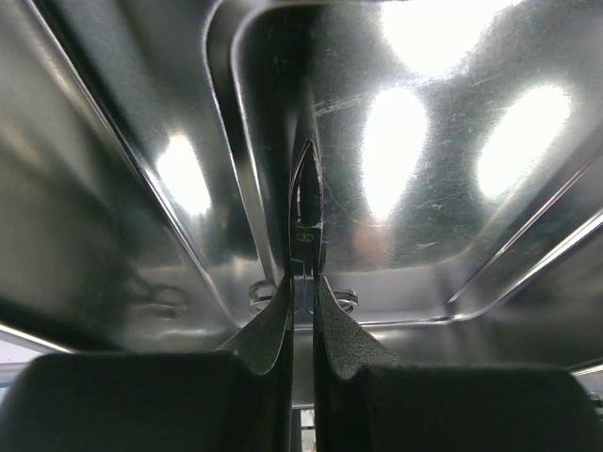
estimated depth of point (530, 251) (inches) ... 5.7
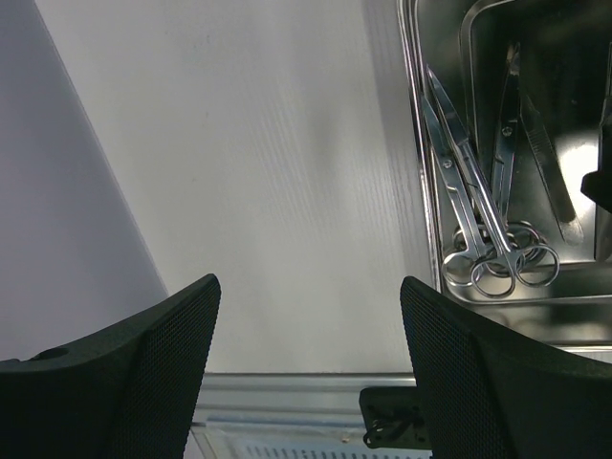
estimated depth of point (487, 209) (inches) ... 9.4
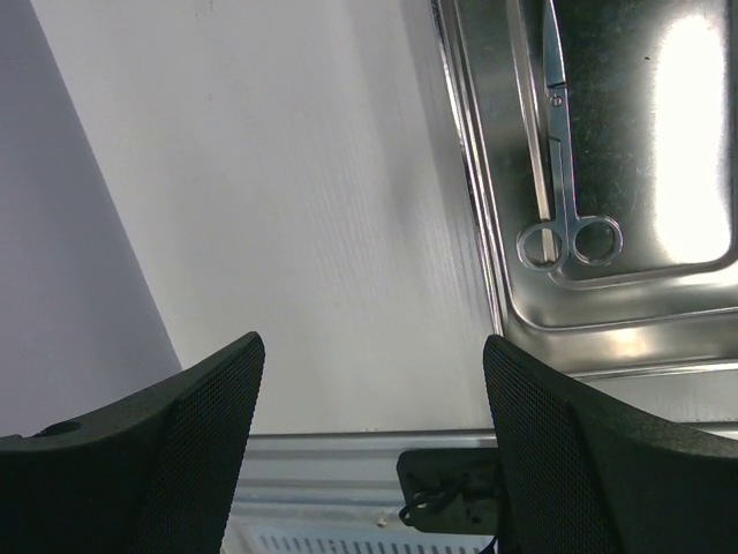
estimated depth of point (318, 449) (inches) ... 13.7
